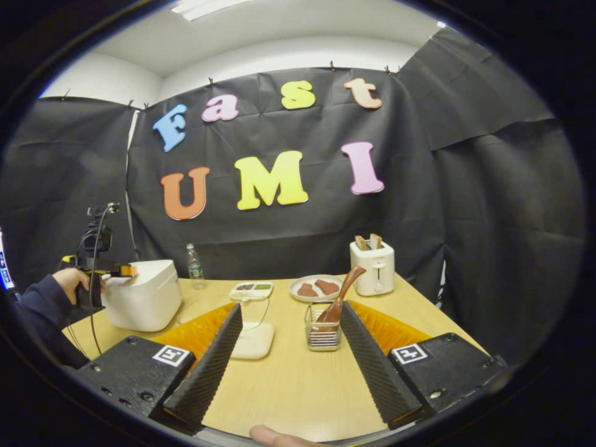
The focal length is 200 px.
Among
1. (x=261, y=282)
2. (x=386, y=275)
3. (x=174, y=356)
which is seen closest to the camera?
(x=174, y=356)

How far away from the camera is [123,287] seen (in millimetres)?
325

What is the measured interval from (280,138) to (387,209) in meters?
0.682

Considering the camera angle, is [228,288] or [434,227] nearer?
[228,288]

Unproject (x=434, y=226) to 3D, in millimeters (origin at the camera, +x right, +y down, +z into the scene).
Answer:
(726, 17, 876)

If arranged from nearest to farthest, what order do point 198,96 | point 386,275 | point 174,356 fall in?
1. point 174,356
2. point 386,275
3. point 198,96

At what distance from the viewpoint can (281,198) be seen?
0.960 meters

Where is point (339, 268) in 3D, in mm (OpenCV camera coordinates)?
(205, 250, 941)

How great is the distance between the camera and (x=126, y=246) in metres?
0.799

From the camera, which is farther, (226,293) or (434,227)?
(434,227)

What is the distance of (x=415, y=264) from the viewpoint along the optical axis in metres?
0.910

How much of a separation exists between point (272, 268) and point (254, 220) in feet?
0.941

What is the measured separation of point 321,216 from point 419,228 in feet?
1.722

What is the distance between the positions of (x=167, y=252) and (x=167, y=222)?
0.184 meters

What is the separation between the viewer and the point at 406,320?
0.403 meters

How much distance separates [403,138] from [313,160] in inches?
20.95

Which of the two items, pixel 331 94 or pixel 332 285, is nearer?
pixel 332 285

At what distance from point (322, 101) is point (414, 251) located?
1.063 m

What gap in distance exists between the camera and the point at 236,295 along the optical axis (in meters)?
0.684

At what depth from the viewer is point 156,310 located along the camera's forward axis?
0.377 m

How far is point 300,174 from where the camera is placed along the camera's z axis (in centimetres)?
95.3

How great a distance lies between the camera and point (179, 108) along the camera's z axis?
2.967 ft

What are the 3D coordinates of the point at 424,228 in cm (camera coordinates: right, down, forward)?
(66.4, 2.4, 88.5)
